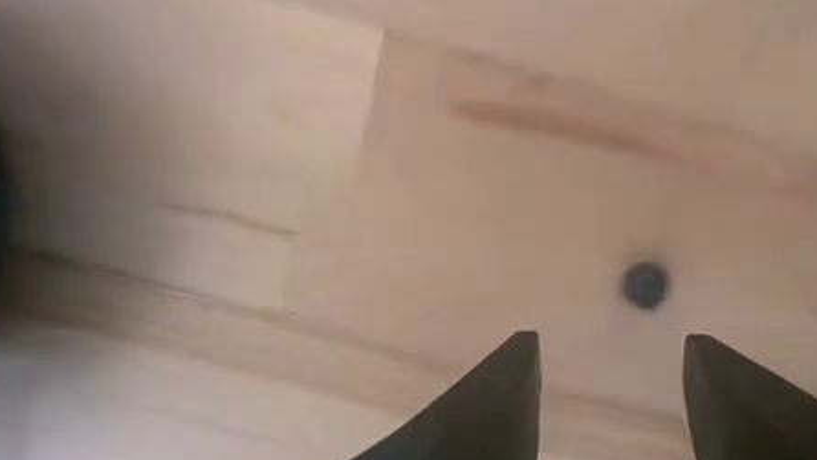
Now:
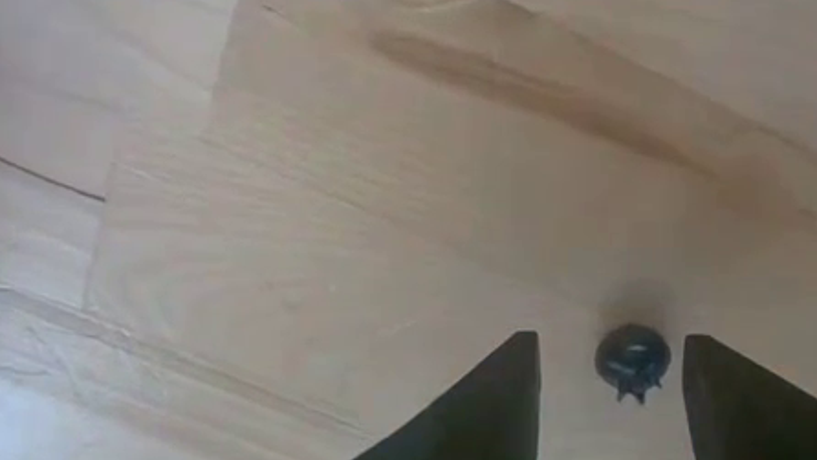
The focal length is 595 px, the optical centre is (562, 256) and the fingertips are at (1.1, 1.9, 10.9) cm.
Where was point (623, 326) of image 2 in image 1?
[634, 265]
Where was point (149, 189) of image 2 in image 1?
[322, 222]
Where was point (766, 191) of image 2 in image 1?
[723, 166]
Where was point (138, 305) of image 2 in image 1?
[317, 301]
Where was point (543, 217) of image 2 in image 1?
[576, 204]
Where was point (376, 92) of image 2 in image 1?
[463, 140]
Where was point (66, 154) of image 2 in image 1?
[270, 207]
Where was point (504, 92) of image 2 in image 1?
[545, 129]
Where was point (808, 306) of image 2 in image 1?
[760, 237]
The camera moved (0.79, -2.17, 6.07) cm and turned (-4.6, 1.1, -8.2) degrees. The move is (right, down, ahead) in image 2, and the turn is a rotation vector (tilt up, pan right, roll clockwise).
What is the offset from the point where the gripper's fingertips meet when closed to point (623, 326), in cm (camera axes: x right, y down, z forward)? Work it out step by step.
In image 1: (634, 265)
Lens distortion: small
With the camera's turn undone = (634, 265) rotated by (4.6, -1.1, 8.2) degrees = (624, 227)
Parallax in y = 227 − 326 = -99 px
Pixels from centre = 227 − 256 = -29 px
Depth = (focal length × move down − pixels from centre × move ahead) ÷ parallax = (595 × (-2.17) − (-29) × 6.07) ÷ (-99) = (-1291.15 − (-176.03)) ÷ (-99) = -1115.12 ÷ (-99) = 11.3 cm
Right of the camera = (x − centre x) × depth ÷ focal length = (623 − 562) × 11.3 ÷ 595 = 1.2 cm
Down from the camera = (y − centre y) × depth ÷ focal length = (326 − 256) × 11.3 ÷ 595 = 1.3 cm
From the fingertips = (right, down, depth) − fingertips = (1.2, 1.3, 11.3) − (1.1, 1.9, 10.9) = (0.1, -0.6, 0.4) cm
Would closing now pinch that exact spot? yes
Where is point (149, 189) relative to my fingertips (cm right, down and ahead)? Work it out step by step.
In image 1: (322, 222)
Lens distortion: small
With the camera's turn undone = (322, 222) rotated by (4.6, -1.1, 8.2) degrees = (317, 138)
Parallax in x = 317 − 149 = 168 px
Pixels from centre = 317 − 562 = -245 px
Depth = (focal length × move right − pixels from centre × move ahead) ÷ parallax = (595 × 0.79 − (-245) × 6.07) ÷ 168 = (470.05 − (-1487.15)) ÷ 168 = 1957.2 ÷ 168 = 11.7 cm
Right of the camera = (x − centre x) × depth ÷ focal length = (149 − 562) × 11.7 ÷ 595 = -8.1 cm
Down from the camera = (y − centre y) × depth ÷ focal length = (189 − 256) × 11.7 ÷ 595 = -1.3 cm
From the fingertips = (right, down, depth) − fingertips = (-8.1, -1.3, 11.7) − (1.1, 1.9, 10.9) = (-9.2, -3.2, 0.8) cm
Would closing now pinch that exact spot? no
